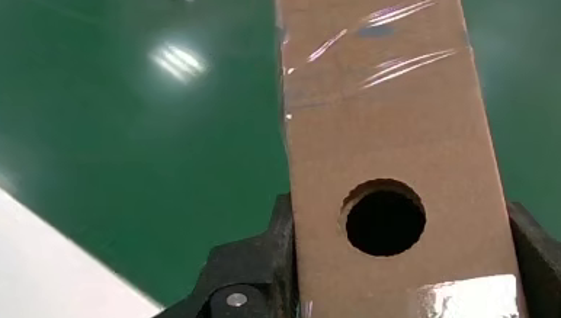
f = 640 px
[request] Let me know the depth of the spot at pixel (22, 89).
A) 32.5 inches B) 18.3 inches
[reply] A)
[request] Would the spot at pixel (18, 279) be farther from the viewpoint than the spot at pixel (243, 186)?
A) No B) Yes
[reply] A)
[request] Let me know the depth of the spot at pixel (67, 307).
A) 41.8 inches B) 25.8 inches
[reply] B)
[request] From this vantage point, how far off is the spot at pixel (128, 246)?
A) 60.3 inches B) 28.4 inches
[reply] B)
